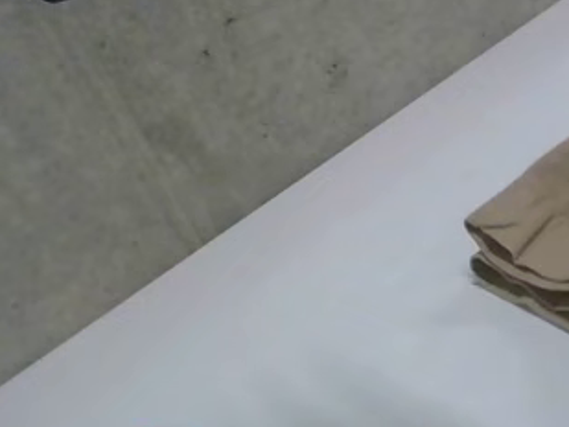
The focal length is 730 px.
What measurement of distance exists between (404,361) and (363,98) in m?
0.45

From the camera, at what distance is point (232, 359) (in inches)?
17.12

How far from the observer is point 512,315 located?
32.2 cm

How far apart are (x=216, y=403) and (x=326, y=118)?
0.39 m

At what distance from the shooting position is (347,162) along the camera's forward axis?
0.69 meters

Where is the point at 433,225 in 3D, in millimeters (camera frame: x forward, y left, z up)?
(445, -92, -7)

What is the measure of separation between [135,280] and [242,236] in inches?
4.18

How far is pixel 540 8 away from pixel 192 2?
427 millimetres

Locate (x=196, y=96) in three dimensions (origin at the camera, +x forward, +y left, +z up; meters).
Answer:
(0.674, 0.082, 0.109)

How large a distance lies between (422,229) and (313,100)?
30.4 cm

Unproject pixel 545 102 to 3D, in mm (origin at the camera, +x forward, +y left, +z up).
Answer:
(534, -200, 85)

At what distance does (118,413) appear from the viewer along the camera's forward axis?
0.46m

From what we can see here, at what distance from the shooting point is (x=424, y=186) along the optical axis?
1.675ft

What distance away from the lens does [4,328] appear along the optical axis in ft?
2.06

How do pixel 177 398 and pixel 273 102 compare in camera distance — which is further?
pixel 273 102

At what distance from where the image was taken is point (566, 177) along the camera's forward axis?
0.39 meters

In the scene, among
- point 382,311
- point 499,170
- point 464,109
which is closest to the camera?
point 382,311

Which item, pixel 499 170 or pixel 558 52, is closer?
pixel 499 170

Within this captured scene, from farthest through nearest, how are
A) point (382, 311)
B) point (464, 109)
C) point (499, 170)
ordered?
point (464, 109) → point (499, 170) → point (382, 311)

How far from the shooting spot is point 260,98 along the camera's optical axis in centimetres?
70.0

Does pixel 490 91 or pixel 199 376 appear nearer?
pixel 199 376

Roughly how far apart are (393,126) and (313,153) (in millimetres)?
84

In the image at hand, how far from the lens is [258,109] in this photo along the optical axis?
70.0 centimetres
